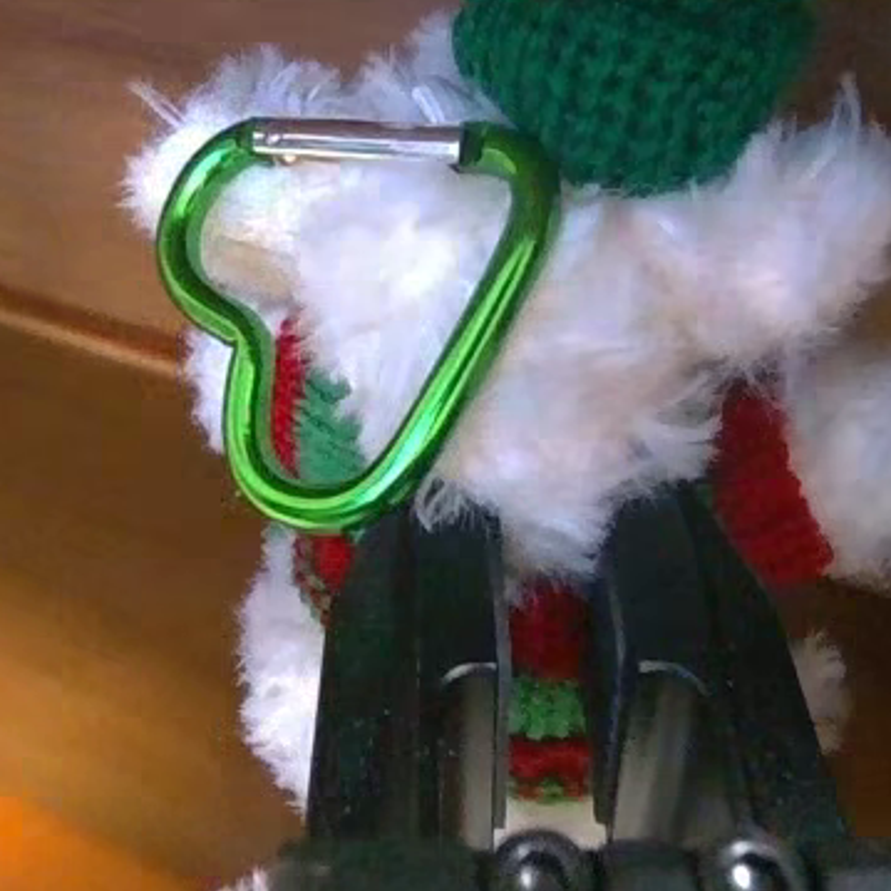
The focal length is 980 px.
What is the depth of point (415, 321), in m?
0.08
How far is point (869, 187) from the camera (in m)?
0.08
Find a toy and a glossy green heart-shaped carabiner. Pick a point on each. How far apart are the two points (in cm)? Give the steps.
Toy: at (639, 35), depth ≈ 7.3 cm
Glossy green heart-shaped carabiner: at (495, 150), depth ≈ 8.0 cm
Offset across the image ≈ 1.3 cm
Depth offset = 8.0 - 7.3 = 0.7 cm
Distance = √(offset across the image² + depth offset²) = √(1.3² + 0.7²) = 1.5 cm
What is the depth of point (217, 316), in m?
0.09
